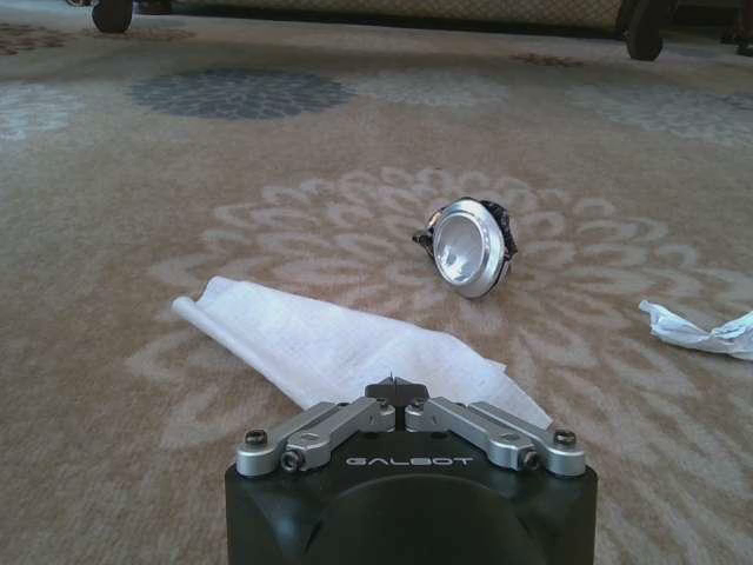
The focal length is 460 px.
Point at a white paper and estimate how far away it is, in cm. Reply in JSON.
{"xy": [320, 350], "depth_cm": 25.7}
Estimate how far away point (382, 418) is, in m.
0.166
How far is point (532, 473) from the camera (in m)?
0.128
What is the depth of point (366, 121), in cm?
66.4
